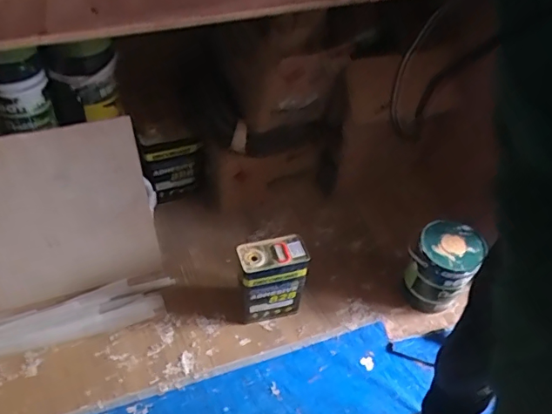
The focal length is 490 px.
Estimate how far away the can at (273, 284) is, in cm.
130.6
